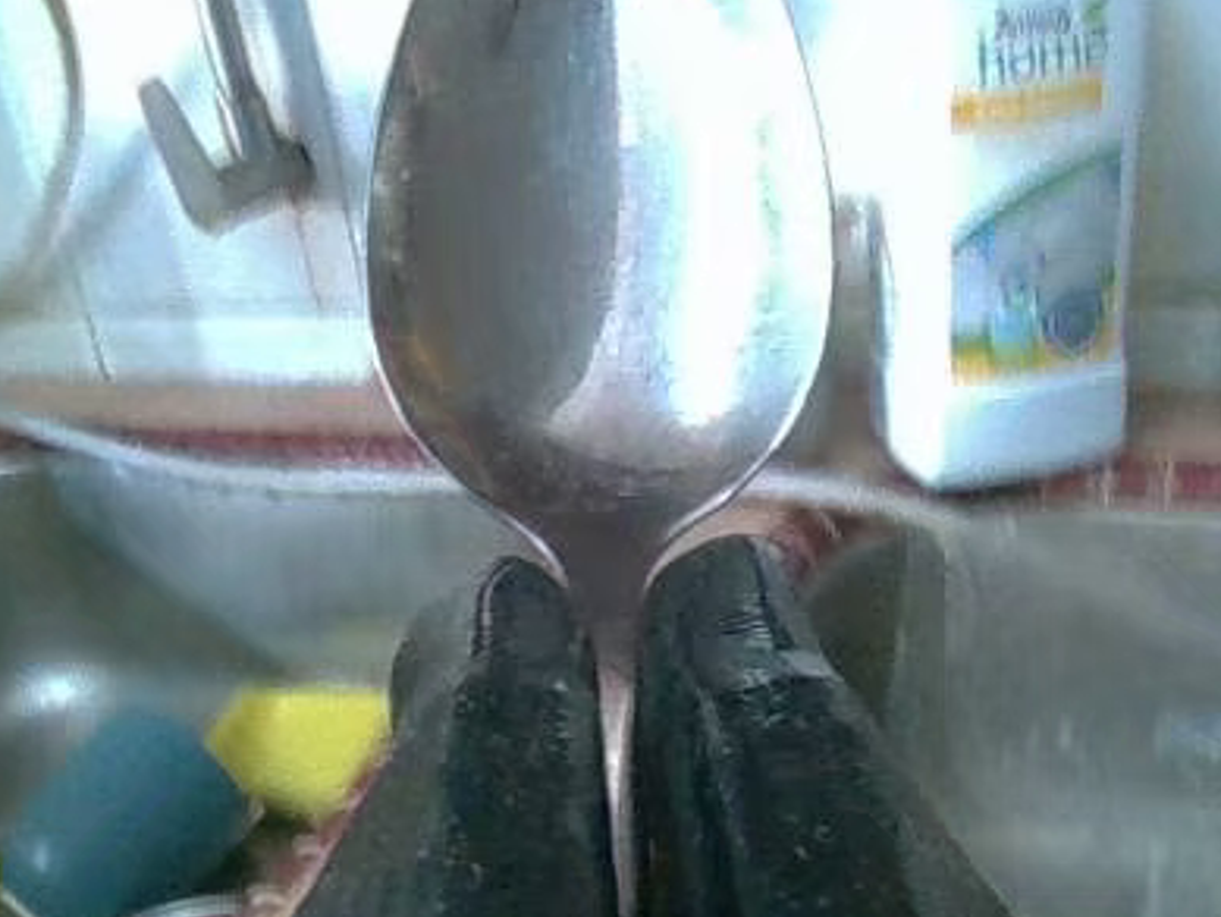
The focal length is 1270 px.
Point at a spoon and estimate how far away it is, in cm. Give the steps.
Location: (597, 168)
Edges: (368, 226), (830, 226)
Apparent span = 830 - 368 = 462 px
Physical span ≈ 4.2 cm
Distance from the camera = focal length · physical span / apparent span = 1270 · 4.2 / 462 = 11.5 cm
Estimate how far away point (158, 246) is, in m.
0.664
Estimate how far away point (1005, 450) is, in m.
0.421
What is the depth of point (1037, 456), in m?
0.423
